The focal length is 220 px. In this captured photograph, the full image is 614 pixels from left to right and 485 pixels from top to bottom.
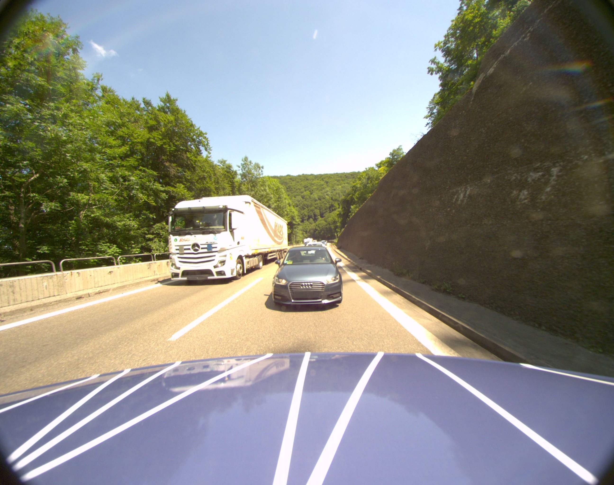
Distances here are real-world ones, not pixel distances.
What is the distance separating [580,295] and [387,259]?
7188 millimetres

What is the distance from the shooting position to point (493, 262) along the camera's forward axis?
410 centimetres

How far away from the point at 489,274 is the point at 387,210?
8.05m

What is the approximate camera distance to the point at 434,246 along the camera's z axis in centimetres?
620

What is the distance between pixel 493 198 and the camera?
4.49 meters

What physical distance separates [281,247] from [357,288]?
1313cm

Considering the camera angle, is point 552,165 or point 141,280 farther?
point 141,280

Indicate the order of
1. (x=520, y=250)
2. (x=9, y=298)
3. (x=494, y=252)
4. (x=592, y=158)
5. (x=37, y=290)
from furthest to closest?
(x=37, y=290), (x=9, y=298), (x=494, y=252), (x=520, y=250), (x=592, y=158)

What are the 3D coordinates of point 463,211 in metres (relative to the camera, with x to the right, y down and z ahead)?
(3.84, -0.83, 5.33)

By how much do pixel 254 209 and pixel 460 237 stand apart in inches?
384

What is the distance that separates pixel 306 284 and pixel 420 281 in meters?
3.72

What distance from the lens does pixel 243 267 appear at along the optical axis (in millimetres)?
10242

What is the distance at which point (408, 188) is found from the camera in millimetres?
9443

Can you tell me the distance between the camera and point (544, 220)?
3346 mm

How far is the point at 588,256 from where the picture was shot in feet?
8.86

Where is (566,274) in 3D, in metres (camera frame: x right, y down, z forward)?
(3.47, 0.40, 2.89)

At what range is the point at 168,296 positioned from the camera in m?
7.37

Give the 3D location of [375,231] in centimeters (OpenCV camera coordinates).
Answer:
(416, -87, 1340)

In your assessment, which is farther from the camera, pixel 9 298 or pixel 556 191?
pixel 9 298

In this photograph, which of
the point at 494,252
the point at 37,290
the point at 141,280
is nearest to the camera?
the point at 494,252

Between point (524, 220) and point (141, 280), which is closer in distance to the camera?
point (524, 220)

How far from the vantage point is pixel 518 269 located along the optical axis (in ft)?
11.9

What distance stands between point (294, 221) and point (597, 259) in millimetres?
63069
